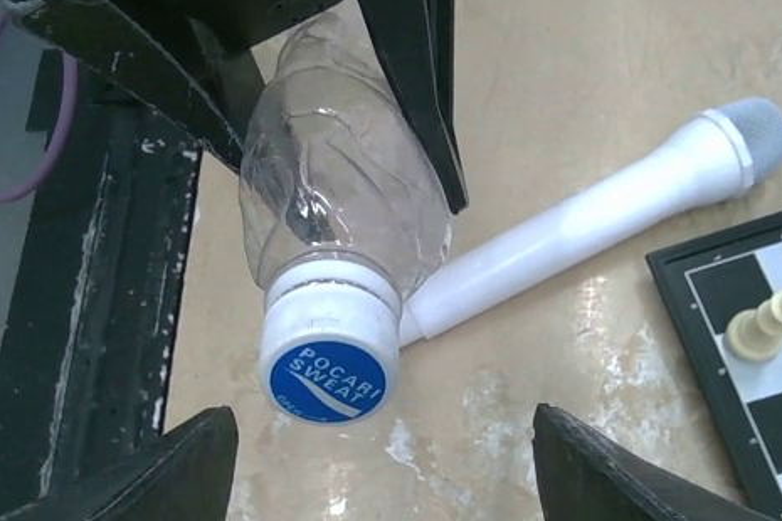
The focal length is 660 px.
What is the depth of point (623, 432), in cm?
33.9
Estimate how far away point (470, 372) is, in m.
0.361
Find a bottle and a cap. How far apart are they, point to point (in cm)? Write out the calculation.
Bottle: pixel (343, 202), depth ≈ 15.7 cm
Cap: pixel (328, 350), depth ≈ 13.4 cm
Offset in the image plane ≈ 3.5 cm
Depth offset = 15.7 - 13.4 = 2.3 cm
Distance = √(offset in the image plane² + depth offset²) = √(3.5² + 2.3²) = 4.2 cm
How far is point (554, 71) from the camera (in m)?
0.401
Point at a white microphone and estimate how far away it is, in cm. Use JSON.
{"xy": [732, 147], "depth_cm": 32.2}
